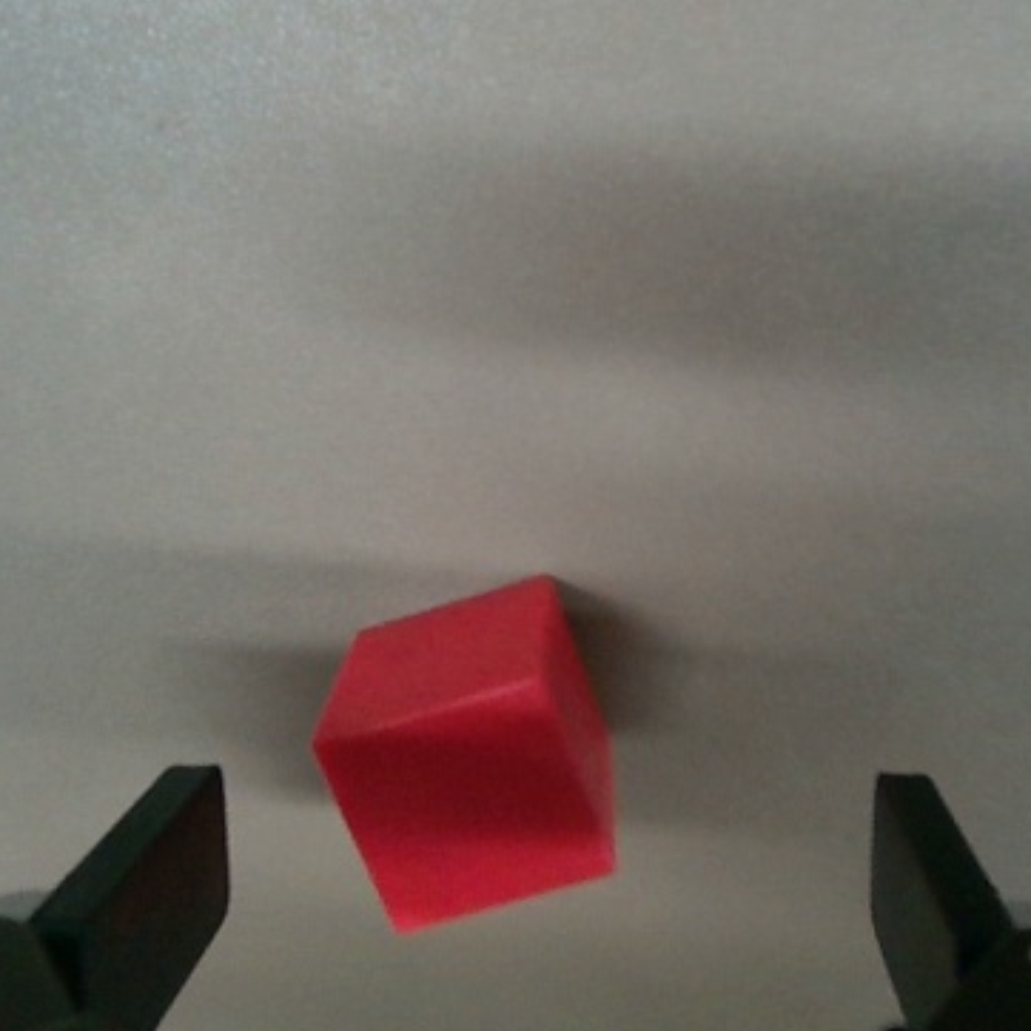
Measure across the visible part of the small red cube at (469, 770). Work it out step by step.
Actual size ≈ 4.8 cm
Endpoints: (420, 615), (512, 905)
Apparent size = sqrt((512 - 420)^2 + (905 - 615)^2) = 304 px
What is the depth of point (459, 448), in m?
0.182
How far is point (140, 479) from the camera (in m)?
0.182
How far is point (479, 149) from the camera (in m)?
0.170
